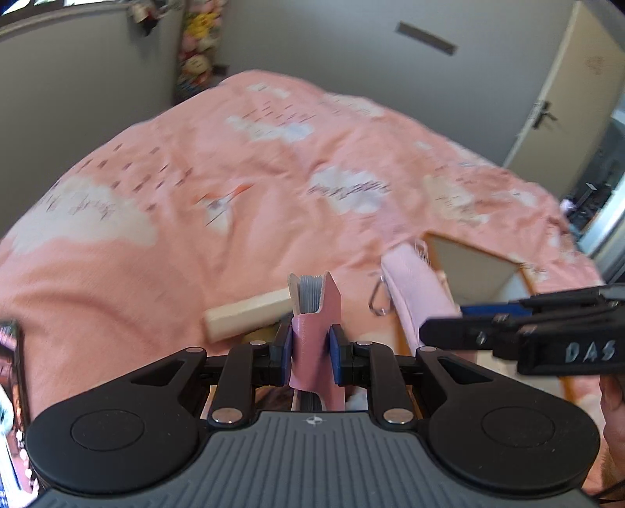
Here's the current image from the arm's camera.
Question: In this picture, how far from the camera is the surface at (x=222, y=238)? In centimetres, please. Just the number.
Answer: 39.8

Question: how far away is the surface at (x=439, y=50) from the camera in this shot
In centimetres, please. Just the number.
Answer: 142.0

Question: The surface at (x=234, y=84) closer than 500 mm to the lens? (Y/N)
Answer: N

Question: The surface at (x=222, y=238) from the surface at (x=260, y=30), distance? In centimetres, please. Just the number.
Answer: 189.8

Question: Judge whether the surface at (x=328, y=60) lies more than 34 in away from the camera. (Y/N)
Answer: Y

